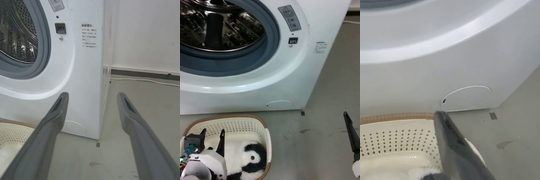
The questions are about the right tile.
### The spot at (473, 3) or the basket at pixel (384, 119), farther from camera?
basket at pixel (384, 119)

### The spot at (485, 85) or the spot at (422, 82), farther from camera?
spot at (485, 85)

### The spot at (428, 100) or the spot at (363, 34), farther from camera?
spot at (428, 100)

